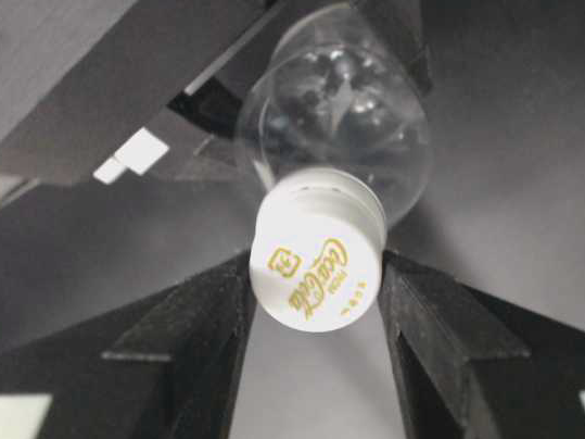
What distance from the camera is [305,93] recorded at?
0.198 m

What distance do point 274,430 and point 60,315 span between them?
0.447 ft

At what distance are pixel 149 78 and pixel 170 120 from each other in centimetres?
8.9

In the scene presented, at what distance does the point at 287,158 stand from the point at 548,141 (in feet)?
0.544

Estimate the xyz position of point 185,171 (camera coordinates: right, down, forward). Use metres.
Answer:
(-0.036, -0.016, 0.237)

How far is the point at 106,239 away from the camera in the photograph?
1.189 ft

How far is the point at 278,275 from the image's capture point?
165 mm

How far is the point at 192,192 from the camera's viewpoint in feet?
1.134

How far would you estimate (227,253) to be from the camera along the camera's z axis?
1.174 feet

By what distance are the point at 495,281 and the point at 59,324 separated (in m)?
0.234

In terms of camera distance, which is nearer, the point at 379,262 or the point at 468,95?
the point at 379,262

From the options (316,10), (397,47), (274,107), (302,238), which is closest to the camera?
(302,238)

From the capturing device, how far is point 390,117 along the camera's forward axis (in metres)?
0.198

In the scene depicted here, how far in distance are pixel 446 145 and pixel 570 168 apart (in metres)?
0.057

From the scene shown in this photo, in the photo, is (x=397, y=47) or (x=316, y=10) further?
(x=316, y=10)

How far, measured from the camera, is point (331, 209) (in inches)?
6.48

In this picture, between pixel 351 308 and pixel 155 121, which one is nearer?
pixel 351 308

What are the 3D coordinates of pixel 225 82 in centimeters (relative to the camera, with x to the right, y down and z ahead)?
(-3.0, -6.1, 31.8)

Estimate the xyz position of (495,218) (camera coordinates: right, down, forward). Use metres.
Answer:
(0.096, 0.000, 0.333)

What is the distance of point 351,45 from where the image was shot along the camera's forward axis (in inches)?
8.17

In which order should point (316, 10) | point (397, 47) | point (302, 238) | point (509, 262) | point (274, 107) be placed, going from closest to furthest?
point (302, 238), point (274, 107), point (397, 47), point (316, 10), point (509, 262)

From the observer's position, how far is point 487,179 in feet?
1.069

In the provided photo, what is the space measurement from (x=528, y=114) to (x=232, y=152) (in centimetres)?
14.6
